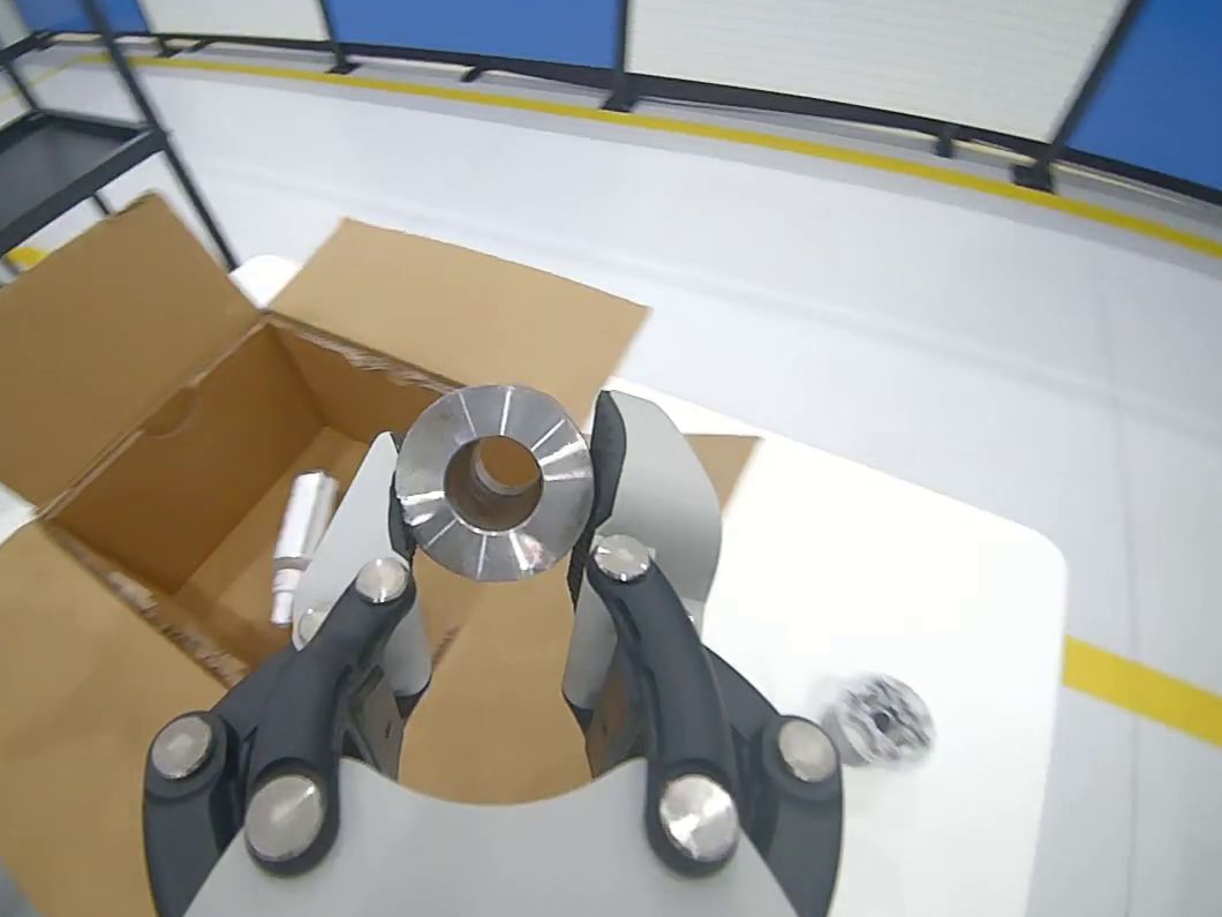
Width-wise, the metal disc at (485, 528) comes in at 37 millimetres.
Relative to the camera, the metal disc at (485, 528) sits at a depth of 100 millimetres.
